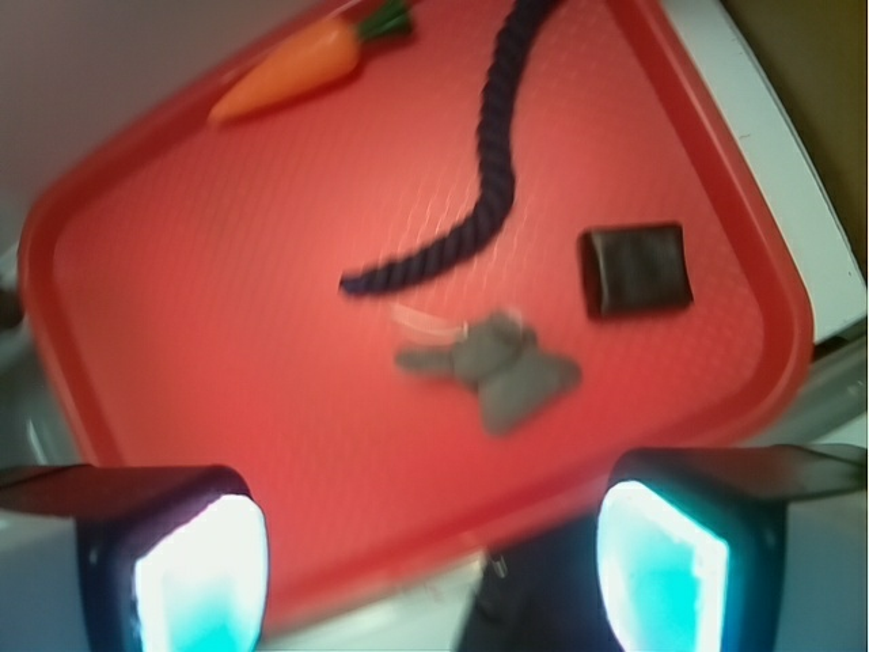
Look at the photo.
How wide is the black block, so I know how far to open the claw? (in cm) Round it. Digits only.
5
Estimate depth: the grey plush toy. (in cm) Round it. Digits only.
22
Is the black block or the red tray the nearer one?
black block
